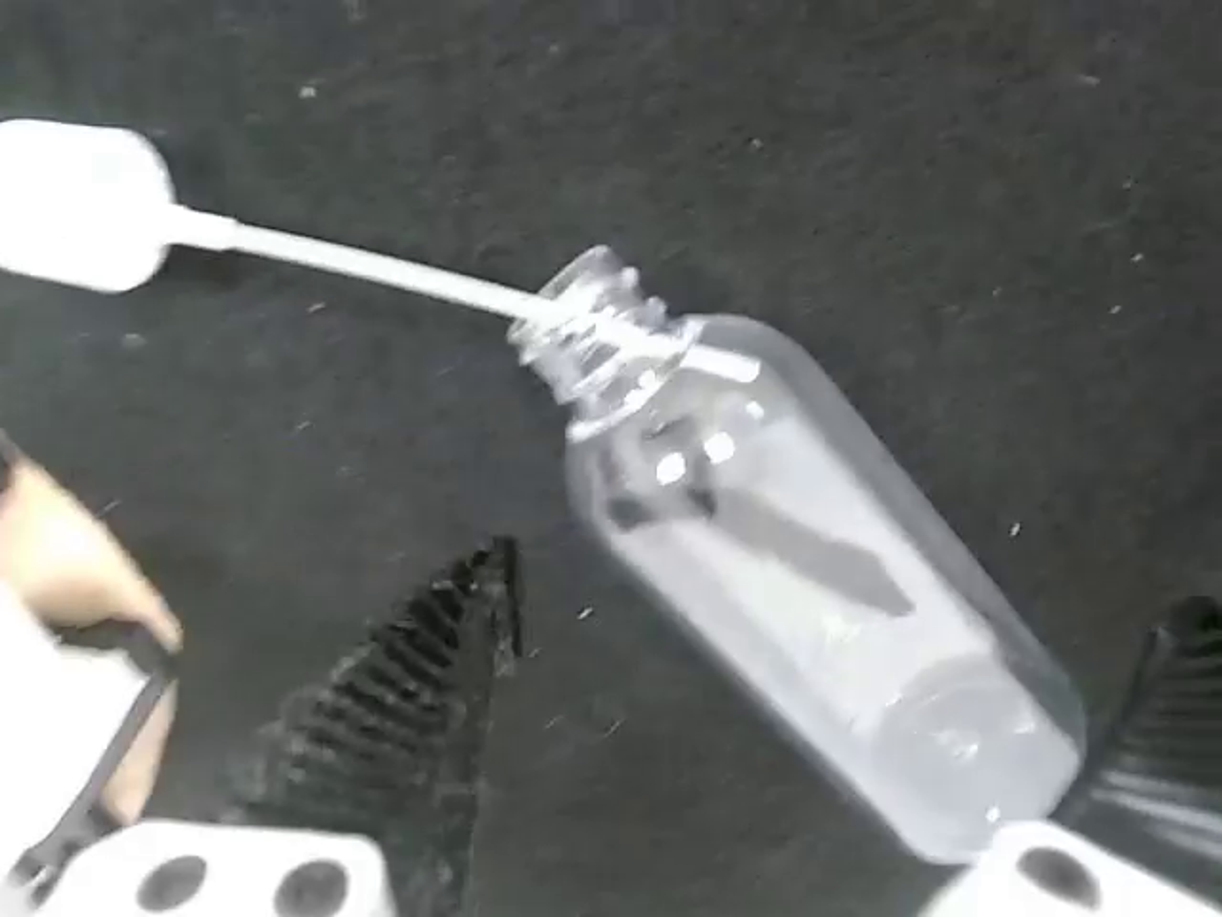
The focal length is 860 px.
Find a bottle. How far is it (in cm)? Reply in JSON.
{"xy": [978, 702], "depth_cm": 17.2}
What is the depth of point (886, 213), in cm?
13.4
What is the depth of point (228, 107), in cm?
13.3
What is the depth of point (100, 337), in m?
0.151
